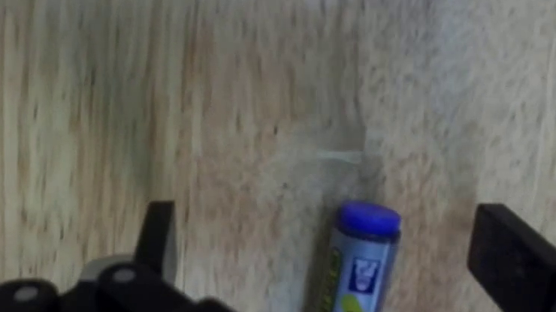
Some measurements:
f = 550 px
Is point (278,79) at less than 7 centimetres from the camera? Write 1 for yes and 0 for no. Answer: 0
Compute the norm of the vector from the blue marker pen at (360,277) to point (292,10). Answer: Approx. 78 millimetres
